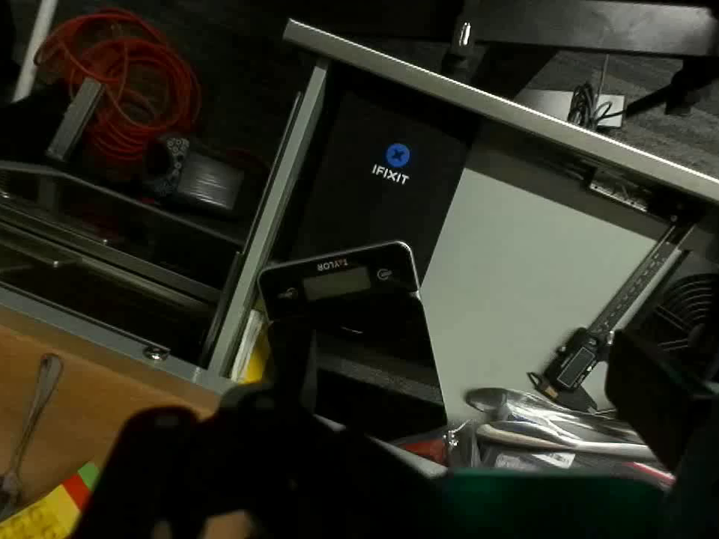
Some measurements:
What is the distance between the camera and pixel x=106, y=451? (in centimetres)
I'd say 43.5 centimetres.

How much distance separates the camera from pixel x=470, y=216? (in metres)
0.536 metres.

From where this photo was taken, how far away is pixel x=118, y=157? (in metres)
I'd estimate 1.358 metres.

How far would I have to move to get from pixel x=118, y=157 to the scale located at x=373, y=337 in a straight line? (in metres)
Close to 1.088 metres.

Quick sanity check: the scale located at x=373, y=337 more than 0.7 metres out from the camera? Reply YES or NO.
NO

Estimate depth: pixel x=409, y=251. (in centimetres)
It's roughly 51.1 centimetres from the lens.

